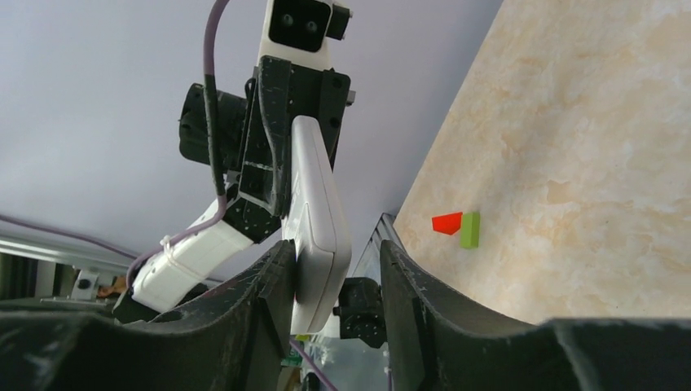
**I need the depth offset of pixel <182, 183> relative to pixel <224, 353>, please. [centimeters] Digits only.**
66.4

**What's the camera depth reading for pixel <653, 88> (centimeters)? Digits only.**
32.9

**Checking: how far is pixel <273, 28> from my camera right now (centimeters)? Digits only.**
25.7

**Could you estimate how far pixel <617, 212> is from the camera (centimeters)? Digits only.**
32.9

**Could you estimate how far pixel <662, 133> is from the camera (centimeters)? Digits only.**
31.2

**What depth does the camera see pixel <454, 259> at (centimeters)? Digits only.**
54.1

**How far is pixel <617, 212> located from pixel <182, 183> (centimeters)? Digits only.**
71.3

**Distance of pixel <224, 353> relative to pixel <454, 259> (centimeters)? Digits only.**
52.2

